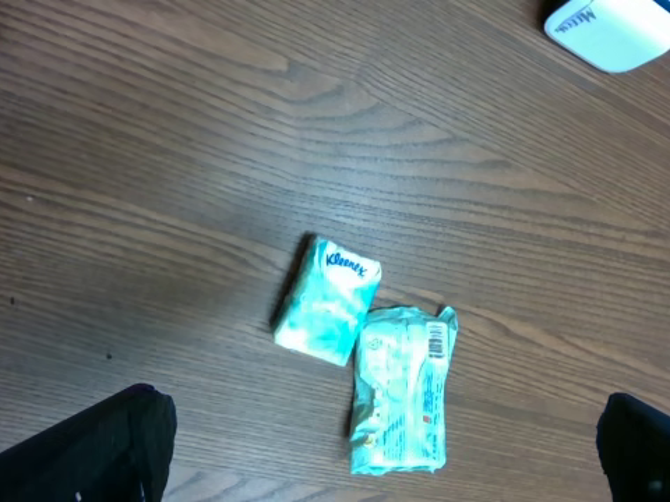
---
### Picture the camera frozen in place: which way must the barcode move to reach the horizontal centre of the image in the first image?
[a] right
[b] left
[b] left

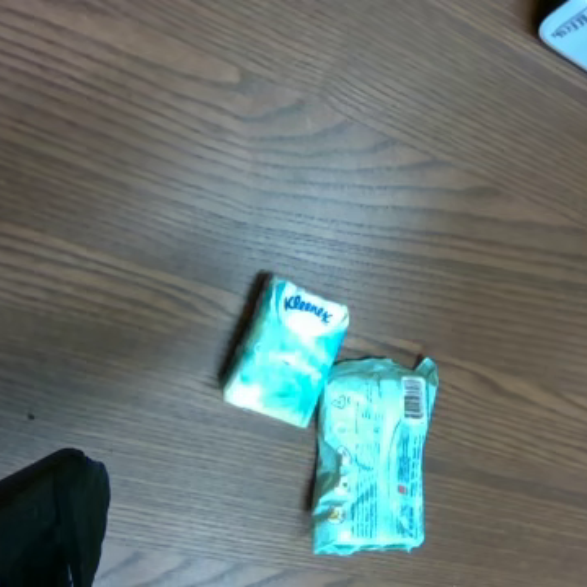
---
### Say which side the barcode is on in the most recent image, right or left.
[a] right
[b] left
[a] right

